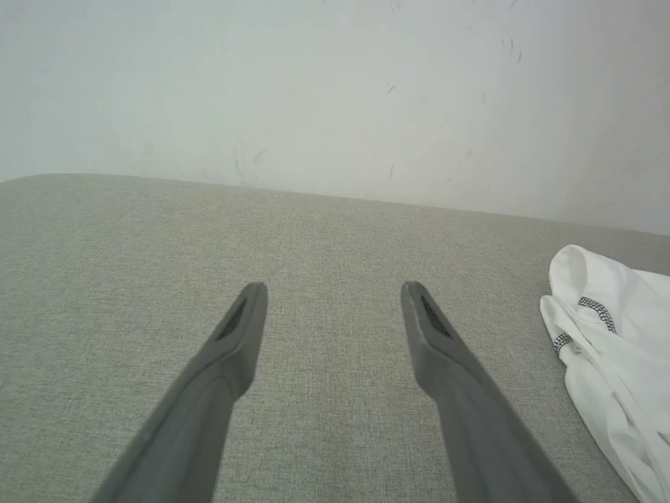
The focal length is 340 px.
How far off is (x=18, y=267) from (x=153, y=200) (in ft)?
0.479

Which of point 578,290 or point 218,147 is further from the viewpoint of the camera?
point 218,147

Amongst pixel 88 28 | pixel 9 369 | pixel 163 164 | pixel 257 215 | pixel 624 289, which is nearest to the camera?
pixel 9 369

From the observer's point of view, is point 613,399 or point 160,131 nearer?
point 613,399

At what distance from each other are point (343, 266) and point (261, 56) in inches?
14.39

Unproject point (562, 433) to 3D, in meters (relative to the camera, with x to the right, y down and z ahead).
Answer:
(0.140, 0.113, 0.204)

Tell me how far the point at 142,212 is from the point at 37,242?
93 millimetres

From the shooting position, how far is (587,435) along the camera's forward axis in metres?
0.205

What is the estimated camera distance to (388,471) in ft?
0.594

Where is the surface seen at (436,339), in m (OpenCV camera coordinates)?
(0.023, 0.020, 0.077)

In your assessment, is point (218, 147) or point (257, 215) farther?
point (218, 147)

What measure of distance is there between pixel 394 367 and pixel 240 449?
0.341 feet

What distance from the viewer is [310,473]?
0.581ft

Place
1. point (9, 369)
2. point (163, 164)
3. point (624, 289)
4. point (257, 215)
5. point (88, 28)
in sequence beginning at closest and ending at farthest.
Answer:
point (9, 369) → point (624, 289) → point (257, 215) → point (88, 28) → point (163, 164)

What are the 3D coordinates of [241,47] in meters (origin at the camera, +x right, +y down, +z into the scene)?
(-0.134, -0.292, 0.482)

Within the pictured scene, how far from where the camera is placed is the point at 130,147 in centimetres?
57.5

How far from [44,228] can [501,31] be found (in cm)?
60.5

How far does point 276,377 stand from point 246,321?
14.2 centimetres

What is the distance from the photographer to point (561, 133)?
0.550 meters

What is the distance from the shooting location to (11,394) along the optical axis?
191 millimetres

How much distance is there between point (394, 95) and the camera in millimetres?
519

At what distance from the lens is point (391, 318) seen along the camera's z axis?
26.1cm

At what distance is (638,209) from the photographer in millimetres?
641
